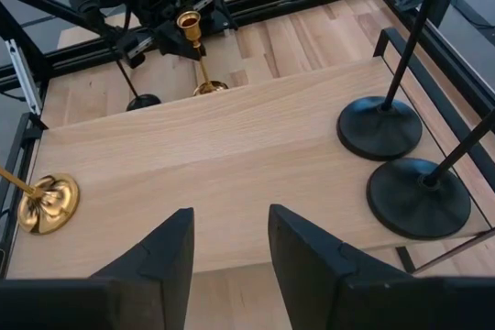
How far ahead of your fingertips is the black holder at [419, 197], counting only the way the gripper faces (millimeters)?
106 millimeters
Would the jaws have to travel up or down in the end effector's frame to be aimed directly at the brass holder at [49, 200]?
Down
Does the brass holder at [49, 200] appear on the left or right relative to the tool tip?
Left
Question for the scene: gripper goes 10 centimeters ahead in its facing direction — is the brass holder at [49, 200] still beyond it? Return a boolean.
True
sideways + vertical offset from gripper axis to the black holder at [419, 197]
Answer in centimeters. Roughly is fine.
Right by 15 centimeters, then down by 5 centimeters
